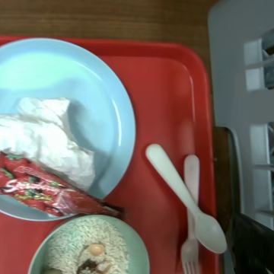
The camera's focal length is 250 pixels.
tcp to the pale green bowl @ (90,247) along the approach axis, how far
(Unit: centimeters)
Around 11.8 cm
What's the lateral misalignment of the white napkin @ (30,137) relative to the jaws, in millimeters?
71 mm to the left
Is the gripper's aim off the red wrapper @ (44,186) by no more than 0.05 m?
No
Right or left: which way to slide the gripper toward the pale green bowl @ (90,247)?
Left
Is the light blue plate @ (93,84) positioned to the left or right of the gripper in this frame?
Left
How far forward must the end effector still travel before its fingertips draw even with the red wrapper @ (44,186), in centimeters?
Around 12.5 cm
